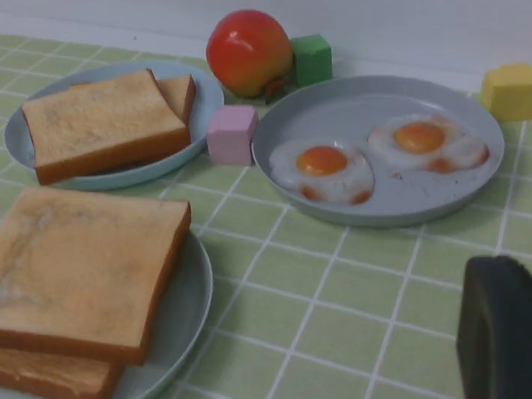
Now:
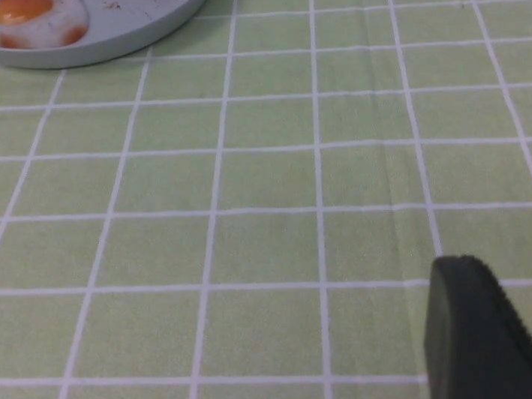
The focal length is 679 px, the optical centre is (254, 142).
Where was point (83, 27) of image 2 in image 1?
[369, 191]
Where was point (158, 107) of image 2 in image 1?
[426, 285]
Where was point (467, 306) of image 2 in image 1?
on the gripper
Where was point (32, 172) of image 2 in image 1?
[314, 315]
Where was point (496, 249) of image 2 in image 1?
out of view
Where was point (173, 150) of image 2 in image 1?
[436, 331]
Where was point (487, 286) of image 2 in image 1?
on the gripper
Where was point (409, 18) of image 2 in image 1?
out of view
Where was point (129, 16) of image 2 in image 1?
[410, 190]
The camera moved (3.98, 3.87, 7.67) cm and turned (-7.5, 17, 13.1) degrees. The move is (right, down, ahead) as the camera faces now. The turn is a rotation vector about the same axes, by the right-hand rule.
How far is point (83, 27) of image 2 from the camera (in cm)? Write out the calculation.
Match in image 1: (369, 191)
Lens distortion: small
Without the rotation = (369, 191) rotated by (7.5, -17, -13.1) degrees = (165, 98)
Shift in x = 165 - 83 = 82 px
Pixels from centre = 165 - 254 = -89 px
Depth = (focal length * move right - pixels from centre * move ahead) / shift = (679 * 3.98 - (-89) * 7.67) / 82 = (2702.42 - (-682.63)) / 82 = 3385.05 / 82 = 41.3 cm
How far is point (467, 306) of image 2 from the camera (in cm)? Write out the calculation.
Match in image 1: it moves with the camera, so can't triangulate
Estimated depth: about 9.1 cm
